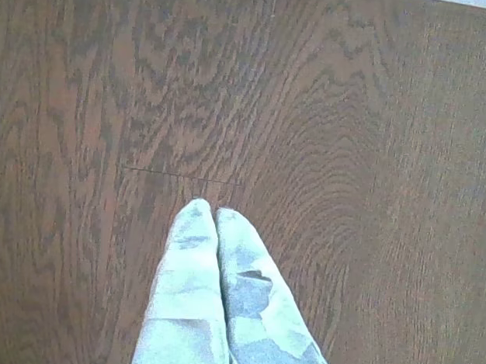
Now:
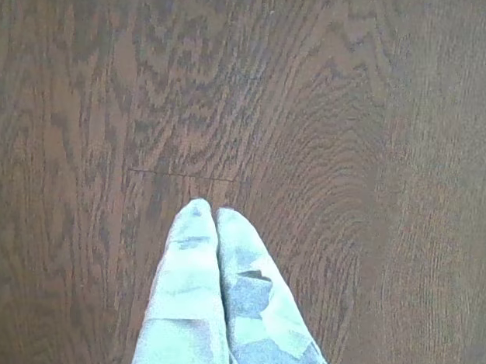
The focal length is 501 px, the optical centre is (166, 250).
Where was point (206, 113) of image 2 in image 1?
[203, 114]
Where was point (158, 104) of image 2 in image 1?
[155, 102]
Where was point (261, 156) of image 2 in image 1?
[255, 159]
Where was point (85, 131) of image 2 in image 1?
[80, 126]
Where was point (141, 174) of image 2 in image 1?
[135, 172]
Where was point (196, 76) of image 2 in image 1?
[194, 76]
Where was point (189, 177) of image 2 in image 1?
[183, 177]
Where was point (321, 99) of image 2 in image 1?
[318, 105]
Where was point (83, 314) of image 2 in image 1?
[71, 311]
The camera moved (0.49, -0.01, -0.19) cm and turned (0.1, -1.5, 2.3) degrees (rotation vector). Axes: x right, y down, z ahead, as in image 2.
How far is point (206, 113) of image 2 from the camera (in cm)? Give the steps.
Match in image 1: (203, 114)
Lens distortion: small
Without the rotation = (203, 114) rotated by (-0.1, 1.5, -2.3) degrees = (211, 113)
Parallax in x = 211 - 206 = 5 px, too small to triangulate
Depth by eye ≈ 52.4 cm
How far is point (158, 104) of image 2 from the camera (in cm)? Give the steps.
Match in image 1: (155, 102)
Lens distortion: small
Without the rotation = (155, 102) rotated by (-0.1, 1.5, -2.3) degrees = (162, 103)
Parallax in x = 162 - 158 = 4 px, too small to triangulate
Depth by eye ≈ 52.1 cm
